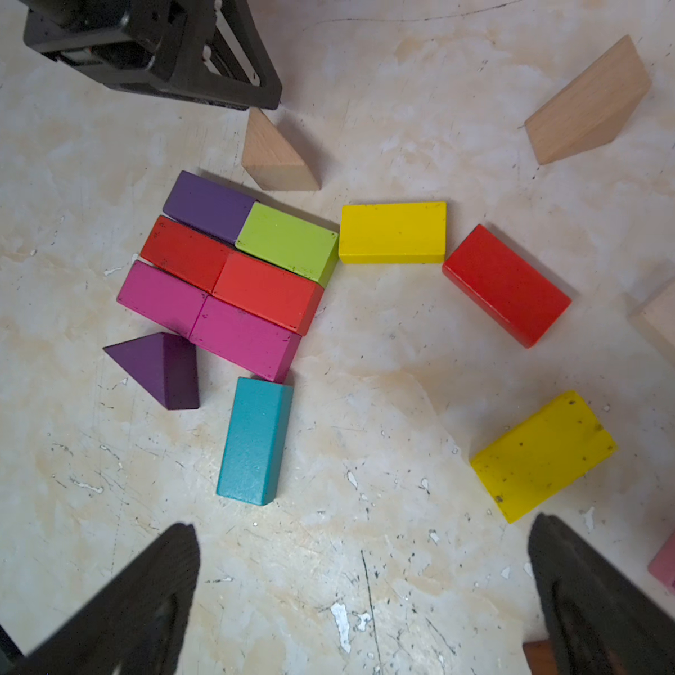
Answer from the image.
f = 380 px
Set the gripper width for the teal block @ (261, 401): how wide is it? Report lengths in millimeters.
About 32 mm.

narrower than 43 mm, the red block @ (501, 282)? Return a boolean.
True

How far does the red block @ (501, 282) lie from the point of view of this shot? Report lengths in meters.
About 0.199 m.

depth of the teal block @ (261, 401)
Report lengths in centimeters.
About 21.3 cm.

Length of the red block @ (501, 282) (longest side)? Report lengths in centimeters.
About 6.0 cm.

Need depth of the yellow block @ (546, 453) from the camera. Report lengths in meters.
About 0.180 m.

